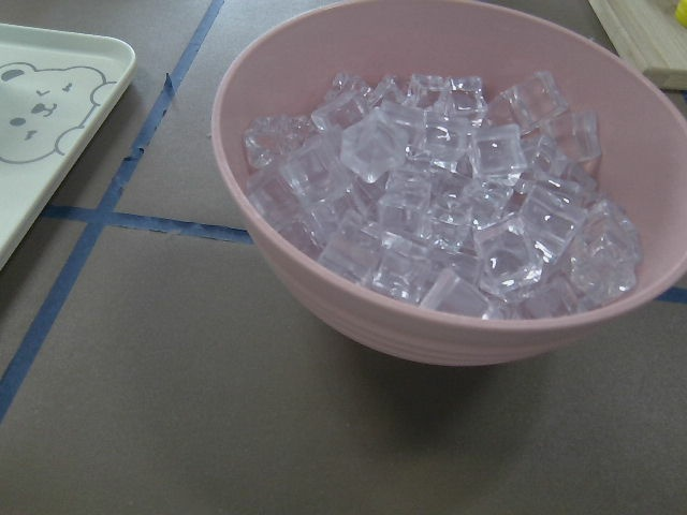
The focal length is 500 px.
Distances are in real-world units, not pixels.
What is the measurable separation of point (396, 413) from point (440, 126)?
0.140 meters

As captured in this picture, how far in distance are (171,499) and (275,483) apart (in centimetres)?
4.1

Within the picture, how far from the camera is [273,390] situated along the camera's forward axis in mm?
228

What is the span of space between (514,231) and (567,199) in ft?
0.140

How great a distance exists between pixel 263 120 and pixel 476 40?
12.4 cm

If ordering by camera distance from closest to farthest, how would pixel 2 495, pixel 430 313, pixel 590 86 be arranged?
pixel 430 313 < pixel 2 495 < pixel 590 86

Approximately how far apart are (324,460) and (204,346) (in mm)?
78

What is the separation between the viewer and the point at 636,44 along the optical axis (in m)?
0.410

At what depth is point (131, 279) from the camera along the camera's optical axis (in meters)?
0.259

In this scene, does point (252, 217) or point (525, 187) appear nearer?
point (252, 217)

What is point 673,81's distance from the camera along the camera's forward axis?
395 mm

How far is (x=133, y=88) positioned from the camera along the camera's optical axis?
0.355 m

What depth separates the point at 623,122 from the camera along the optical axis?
23.9cm

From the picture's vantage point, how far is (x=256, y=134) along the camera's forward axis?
0.732 feet

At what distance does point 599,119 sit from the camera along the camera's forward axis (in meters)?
0.251

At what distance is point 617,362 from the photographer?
9.83 inches

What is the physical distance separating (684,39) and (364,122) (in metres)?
0.358

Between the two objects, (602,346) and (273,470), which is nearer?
(273,470)

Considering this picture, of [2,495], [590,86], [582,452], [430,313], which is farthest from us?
[590,86]

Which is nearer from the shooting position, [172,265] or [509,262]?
[509,262]

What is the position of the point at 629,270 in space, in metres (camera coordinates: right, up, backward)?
(0.110, -0.004, -0.193)

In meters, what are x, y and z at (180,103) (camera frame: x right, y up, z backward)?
(-0.114, 0.110, -0.349)

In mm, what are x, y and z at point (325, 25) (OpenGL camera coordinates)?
(-9, 118, -250)
